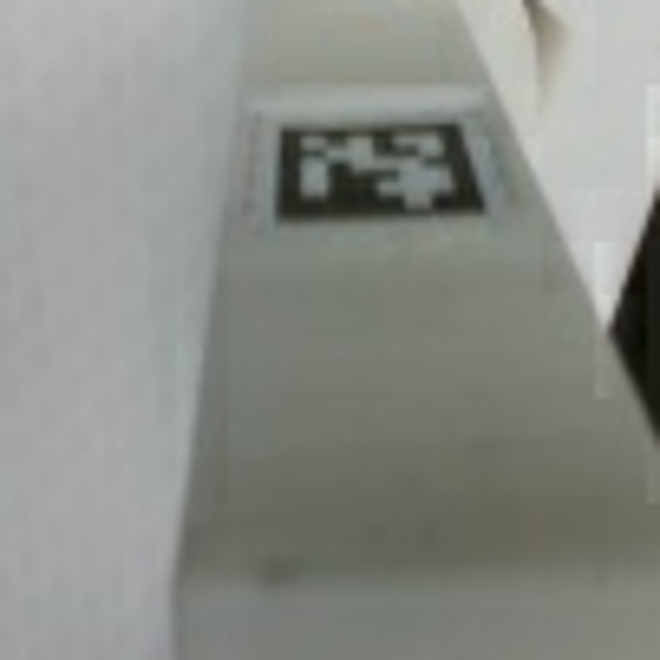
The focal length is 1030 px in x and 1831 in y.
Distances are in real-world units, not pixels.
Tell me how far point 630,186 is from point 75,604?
0.117 metres

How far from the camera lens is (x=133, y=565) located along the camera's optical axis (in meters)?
0.208

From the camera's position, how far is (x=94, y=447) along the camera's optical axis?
0.203 metres

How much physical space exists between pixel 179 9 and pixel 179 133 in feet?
0.043

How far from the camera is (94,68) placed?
7.43 inches

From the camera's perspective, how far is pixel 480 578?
0.065 m

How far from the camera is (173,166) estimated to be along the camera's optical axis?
0.631ft

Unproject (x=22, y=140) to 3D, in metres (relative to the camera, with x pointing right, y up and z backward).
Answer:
(-0.057, 0.020, -0.191)

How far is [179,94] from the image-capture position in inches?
7.48

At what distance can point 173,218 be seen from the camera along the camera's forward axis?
7.65 inches

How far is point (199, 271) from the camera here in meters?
0.196

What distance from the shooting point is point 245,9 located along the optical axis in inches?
7.36

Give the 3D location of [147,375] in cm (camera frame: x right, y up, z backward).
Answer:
(-3.5, -0.5, -20.0)

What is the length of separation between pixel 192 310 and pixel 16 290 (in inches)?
1.31

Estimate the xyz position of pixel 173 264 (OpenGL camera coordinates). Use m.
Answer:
(-0.030, 0.007, -0.196)
